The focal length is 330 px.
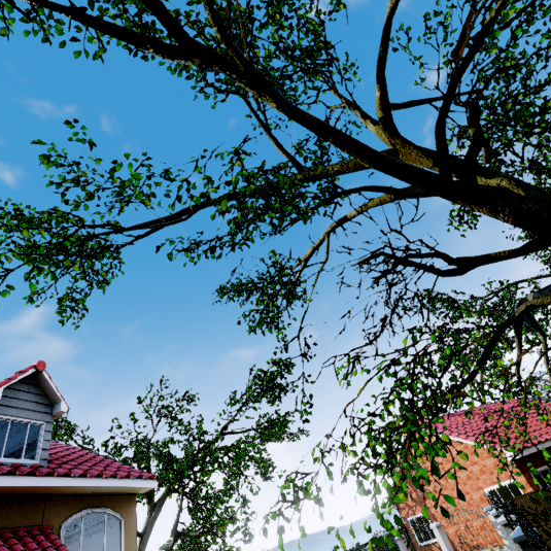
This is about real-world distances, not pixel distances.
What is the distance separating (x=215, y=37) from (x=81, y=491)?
12170 mm

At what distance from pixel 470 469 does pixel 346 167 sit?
63.0 ft

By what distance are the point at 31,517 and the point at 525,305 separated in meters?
11.9

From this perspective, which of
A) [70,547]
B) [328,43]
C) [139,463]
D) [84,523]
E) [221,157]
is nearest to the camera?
[221,157]

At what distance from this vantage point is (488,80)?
6.61 m

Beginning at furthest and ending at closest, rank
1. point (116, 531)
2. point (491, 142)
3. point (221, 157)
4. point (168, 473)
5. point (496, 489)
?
point (496, 489) → point (168, 473) → point (116, 531) → point (491, 142) → point (221, 157)

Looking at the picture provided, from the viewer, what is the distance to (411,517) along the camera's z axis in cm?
2225

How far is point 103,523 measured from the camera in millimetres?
10196

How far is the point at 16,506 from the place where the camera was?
8.39 meters

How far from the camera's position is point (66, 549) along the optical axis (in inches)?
321

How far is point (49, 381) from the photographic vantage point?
33.6 ft

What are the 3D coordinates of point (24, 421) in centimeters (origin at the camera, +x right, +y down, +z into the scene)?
(-709, 406, 939)

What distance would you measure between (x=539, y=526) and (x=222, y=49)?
61.9 ft

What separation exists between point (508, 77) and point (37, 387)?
14858mm

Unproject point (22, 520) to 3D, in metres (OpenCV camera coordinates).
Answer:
(-6.24, 5.97, 8.36)

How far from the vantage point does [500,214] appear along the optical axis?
4.08 m

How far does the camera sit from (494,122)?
7428 mm

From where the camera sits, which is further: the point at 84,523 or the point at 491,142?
the point at 84,523

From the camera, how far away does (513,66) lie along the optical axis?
6.51m

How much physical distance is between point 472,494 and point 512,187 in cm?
1979

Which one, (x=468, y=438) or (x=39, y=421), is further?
(x=468, y=438)

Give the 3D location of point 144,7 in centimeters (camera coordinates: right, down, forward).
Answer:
(-180, -369, 423)
